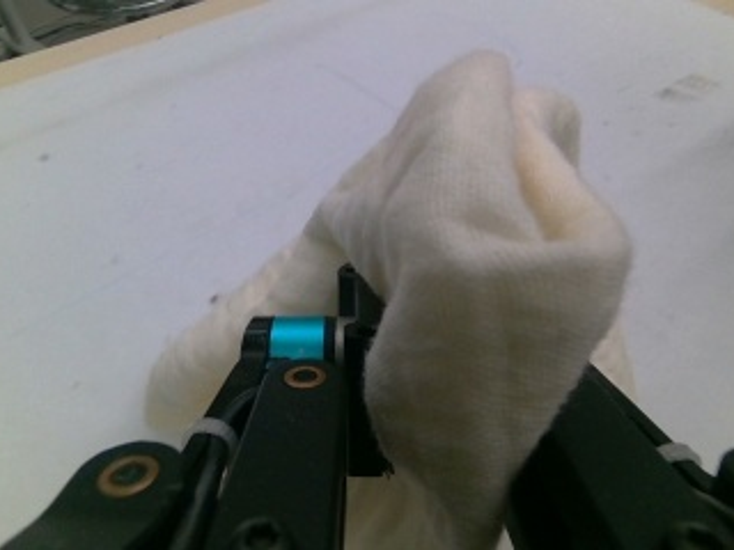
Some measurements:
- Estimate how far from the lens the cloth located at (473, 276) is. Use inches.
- 2.4 inches.
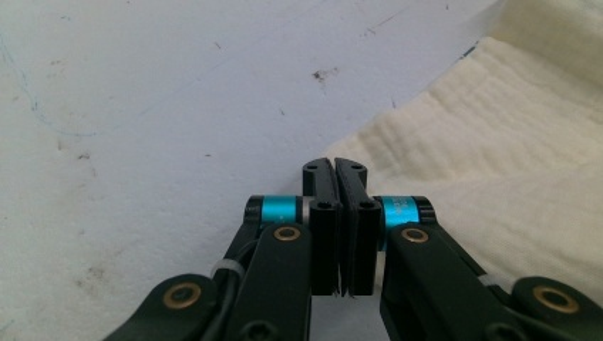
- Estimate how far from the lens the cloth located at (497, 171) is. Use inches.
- 5.0 inches.
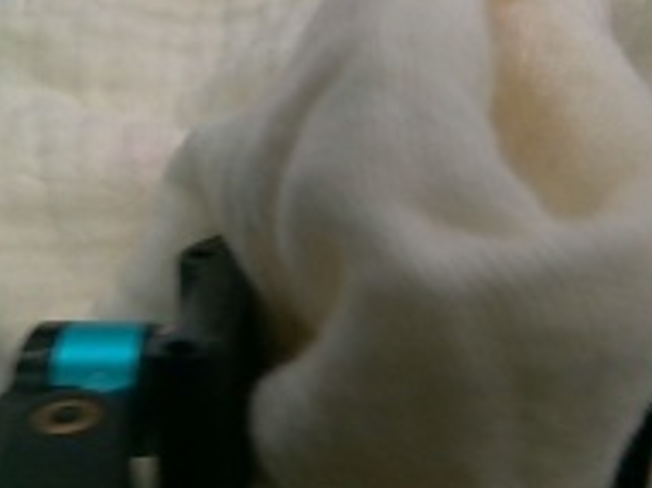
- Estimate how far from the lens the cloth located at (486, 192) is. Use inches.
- 2.7 inches.
